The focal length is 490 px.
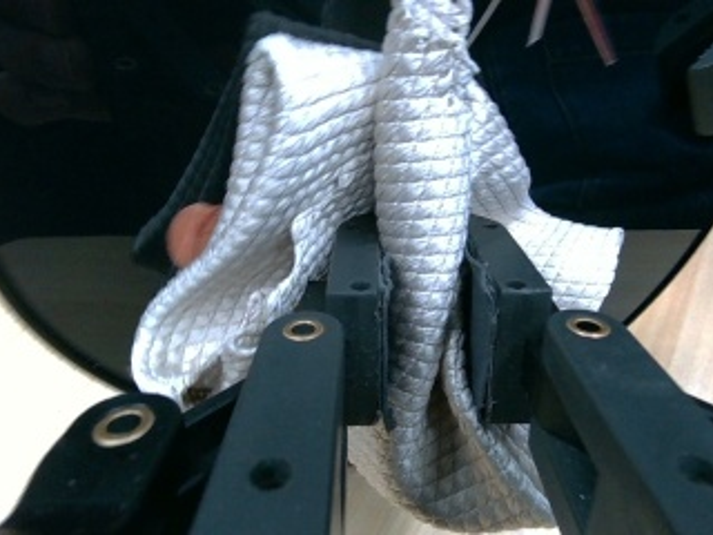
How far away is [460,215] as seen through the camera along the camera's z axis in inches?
3.48

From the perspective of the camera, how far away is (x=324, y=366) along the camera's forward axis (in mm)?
65

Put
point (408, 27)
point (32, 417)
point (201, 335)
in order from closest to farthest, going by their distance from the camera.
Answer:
point (408, 27) → point (201, 335) → point (32, 417)

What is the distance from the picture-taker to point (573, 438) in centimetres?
6.9

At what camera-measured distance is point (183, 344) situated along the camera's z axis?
10.3 centimetres

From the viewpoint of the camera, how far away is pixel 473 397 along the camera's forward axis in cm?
8.7

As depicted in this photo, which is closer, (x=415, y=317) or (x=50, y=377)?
(x=415, y=317)

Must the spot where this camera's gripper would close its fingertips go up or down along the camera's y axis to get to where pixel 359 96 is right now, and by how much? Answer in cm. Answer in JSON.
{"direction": "up", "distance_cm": 2.8}

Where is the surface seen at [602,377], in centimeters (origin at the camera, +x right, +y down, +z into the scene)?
(3.2, 1.4, 6.1)

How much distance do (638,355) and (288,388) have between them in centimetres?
4.8

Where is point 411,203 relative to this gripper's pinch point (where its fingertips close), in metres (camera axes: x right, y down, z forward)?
(-0.001, -0.007, -0.019)

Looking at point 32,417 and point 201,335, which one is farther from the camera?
point 32,417

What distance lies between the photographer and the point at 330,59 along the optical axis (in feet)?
0.30

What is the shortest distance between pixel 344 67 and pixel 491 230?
0.04 meters

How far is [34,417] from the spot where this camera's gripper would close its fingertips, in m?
0.17

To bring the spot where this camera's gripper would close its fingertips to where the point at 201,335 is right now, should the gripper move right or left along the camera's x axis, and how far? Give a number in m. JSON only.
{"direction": "left", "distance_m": 0.043}

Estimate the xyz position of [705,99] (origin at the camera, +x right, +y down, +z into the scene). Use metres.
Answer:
(0.084, -0.040, 0.111)

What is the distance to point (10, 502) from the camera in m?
0.18

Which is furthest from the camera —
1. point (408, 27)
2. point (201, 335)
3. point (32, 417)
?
point (32, 417)

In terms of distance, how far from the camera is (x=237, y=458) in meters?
0.05

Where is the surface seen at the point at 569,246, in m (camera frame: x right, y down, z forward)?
(0.047, -0.005, 0.105)

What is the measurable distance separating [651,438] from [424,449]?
4.8cm

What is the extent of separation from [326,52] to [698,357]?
193mm

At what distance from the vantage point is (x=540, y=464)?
7.4 centimetres

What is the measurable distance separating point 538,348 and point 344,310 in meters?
0.03

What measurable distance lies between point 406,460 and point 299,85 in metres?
0.07
